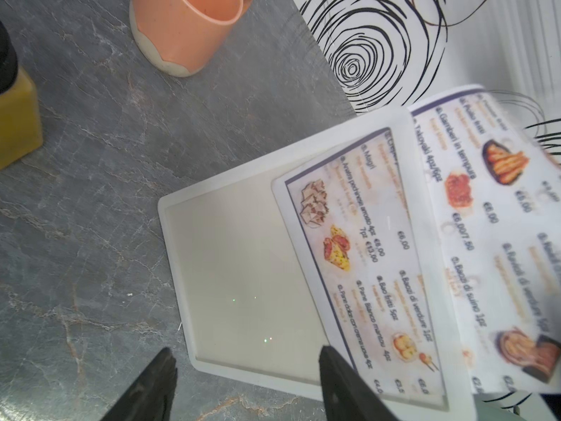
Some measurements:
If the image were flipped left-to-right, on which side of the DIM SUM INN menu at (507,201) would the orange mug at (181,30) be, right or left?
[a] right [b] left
a
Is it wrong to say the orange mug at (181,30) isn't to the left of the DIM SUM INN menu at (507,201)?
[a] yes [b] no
a
